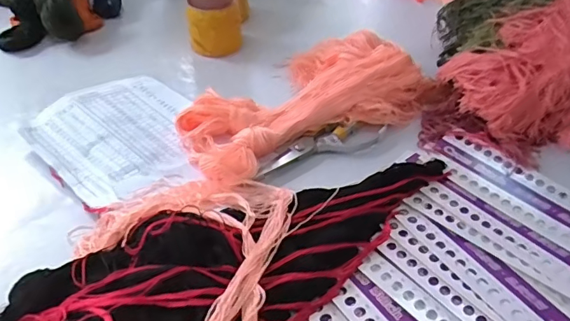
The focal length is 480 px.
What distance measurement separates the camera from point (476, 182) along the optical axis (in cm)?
56.9

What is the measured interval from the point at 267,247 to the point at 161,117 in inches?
10.89

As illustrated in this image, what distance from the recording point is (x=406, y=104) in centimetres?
66.2

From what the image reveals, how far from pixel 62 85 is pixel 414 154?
1.739 ft

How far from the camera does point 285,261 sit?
46.3cm

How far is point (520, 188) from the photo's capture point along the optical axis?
0.560 metres

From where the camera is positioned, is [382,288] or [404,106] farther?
[404,106]

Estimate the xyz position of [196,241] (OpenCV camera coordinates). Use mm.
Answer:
(-81, 74, 436)

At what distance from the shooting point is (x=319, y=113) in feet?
1.959

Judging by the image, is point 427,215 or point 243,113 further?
point 243,113

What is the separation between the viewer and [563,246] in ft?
1.648

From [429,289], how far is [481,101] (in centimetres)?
27.3

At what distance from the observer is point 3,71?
0.744 m

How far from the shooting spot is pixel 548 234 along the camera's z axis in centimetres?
51.5

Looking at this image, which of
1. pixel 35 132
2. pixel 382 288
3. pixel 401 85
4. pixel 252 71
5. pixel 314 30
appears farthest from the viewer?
pixel 314 30

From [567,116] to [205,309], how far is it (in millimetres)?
523

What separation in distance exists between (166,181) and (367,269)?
24.4cm

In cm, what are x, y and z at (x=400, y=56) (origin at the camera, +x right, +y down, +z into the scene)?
(16.0, -14.5, 66.2)

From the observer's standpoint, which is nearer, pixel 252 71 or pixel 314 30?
pixel 252 71

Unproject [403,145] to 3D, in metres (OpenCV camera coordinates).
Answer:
(0.154, -0.019, 0.616)

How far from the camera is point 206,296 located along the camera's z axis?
0.405m

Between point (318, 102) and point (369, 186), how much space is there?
0.128 m

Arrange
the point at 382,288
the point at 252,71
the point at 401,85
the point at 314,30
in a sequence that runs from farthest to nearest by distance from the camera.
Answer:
the point at 314,30 → the point at 252,71 → the point at 401,85 → the point at 382,288
